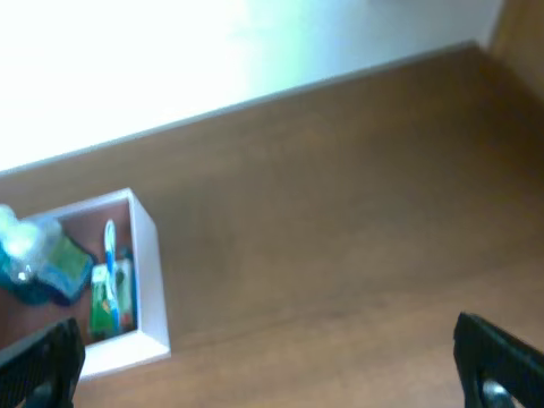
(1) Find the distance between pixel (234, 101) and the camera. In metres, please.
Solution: 0.687 metres or so.
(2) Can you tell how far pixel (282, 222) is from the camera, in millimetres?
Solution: About 524 millimetres.
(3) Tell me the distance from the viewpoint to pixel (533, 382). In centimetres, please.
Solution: About 6.6 centimetres from the camera.
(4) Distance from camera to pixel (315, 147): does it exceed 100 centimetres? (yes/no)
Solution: no
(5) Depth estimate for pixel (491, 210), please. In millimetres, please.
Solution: The camera is 503 millimetres from pixel (491, 210).
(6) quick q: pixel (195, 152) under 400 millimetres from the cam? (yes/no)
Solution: no
